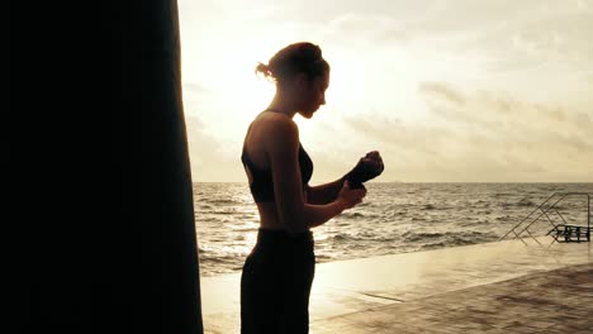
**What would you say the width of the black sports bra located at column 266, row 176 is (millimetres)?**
about 246 millimetres

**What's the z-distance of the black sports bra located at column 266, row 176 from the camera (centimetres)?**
about 303.2 centimetres

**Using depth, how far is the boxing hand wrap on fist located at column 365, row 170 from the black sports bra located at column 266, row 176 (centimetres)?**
about 33.7 centimetres

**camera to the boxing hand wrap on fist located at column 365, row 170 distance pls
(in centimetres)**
about 313.3 centimetres

